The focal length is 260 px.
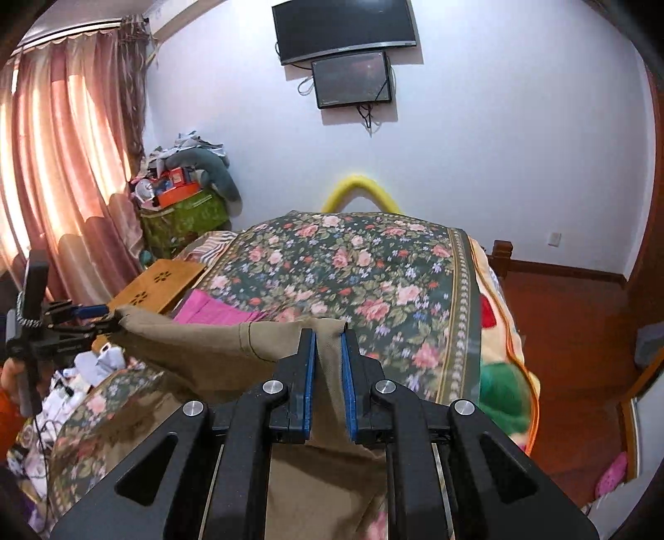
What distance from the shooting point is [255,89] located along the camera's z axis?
48.75 inches

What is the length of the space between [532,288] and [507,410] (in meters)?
1.420

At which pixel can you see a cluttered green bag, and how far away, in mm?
(183, 216), 1425 mm

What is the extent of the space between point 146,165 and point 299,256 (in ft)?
5.743

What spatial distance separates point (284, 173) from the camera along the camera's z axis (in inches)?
60.53

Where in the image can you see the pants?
(208, 341)

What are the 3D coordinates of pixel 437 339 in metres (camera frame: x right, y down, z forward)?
(0.193, 0.109, 0.400)

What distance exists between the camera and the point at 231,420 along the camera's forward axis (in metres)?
0.061

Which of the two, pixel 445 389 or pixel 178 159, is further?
pixel 178 159

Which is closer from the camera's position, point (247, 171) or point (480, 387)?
point (480, 387)

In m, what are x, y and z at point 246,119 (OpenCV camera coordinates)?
(-0.506, -1.005, 1.378)

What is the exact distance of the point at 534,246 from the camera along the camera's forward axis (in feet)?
3.987

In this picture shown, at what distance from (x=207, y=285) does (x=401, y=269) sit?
52.9 cm

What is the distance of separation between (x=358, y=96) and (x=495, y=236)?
3.668ft

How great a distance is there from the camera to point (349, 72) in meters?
0.984

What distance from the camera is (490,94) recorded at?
0.855m

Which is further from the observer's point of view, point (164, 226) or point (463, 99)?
point (164, 226)

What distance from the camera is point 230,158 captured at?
1584 mm

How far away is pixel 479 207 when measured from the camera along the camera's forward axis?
1.240 meters

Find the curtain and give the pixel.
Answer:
(62,175)
